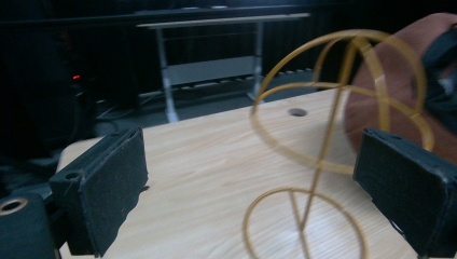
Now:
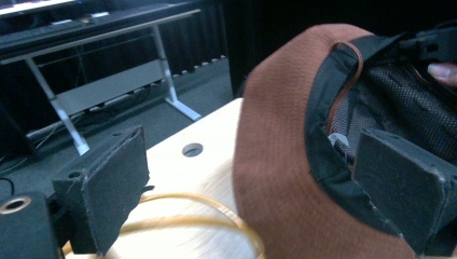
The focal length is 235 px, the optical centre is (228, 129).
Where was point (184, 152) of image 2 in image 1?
[289, 112]
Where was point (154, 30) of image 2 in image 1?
[258, 29]
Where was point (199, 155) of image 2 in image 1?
[303, 117]
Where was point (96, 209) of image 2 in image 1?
on the gripper
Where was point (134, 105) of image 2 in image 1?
[218, 92]
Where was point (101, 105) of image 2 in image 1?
[192, 86]
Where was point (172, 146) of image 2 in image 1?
[279, 106]
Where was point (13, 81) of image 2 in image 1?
[139, 49]
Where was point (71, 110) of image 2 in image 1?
[174, 81]
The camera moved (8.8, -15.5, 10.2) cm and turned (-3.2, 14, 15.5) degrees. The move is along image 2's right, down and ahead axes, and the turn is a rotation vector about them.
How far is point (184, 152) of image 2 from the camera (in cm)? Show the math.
In image 1: (289, 112)
Lens distortion: small
Corrected for the turn = (289, 112) rotated by (3.2, -14, -15.5) degrees = (223, 92)
Shift in y = 92 - 152 = -60 px
Pixels from centre = 92 - 129 = -37 px
Depth = (focal length * move down - pixels from centre * move ahead) / shift = (235 * (-15.5) - (-37) * 10.2) / (-60) = (-3642.5 - (-377.4)) / (-60) = -3265.1 / (-60) = 54.4 cm
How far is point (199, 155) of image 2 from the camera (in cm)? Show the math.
In image 1: (303, 117)
Lens distortion: small
Corrected for the turn = (303, 117) rotated by (3.2, -14, -15.5) degrees = (237, 93)
Shift in y = 93 - 155 = -62 px
Pixels from centre = 93 - 129 = -36 px
Depth = (focal length * move down - pixels from centre * move ahead) / shift = (235 * (-15.5) - (-36) * 10.2) / (-62) = (-3642.5 - (-367.2)) / (-62) = -3275.3 / (-62) = 52.8 cm
